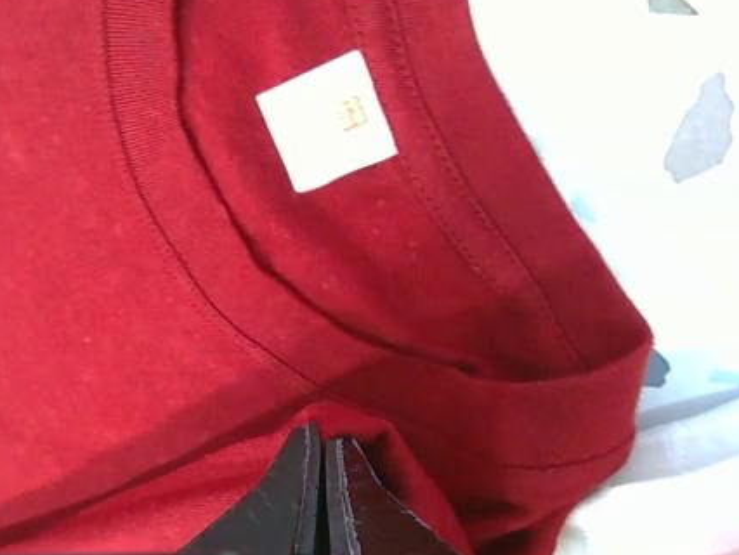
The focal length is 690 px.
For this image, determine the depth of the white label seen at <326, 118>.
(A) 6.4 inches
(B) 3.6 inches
A
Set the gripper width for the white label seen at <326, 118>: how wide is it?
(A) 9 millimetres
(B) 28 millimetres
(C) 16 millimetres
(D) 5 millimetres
B
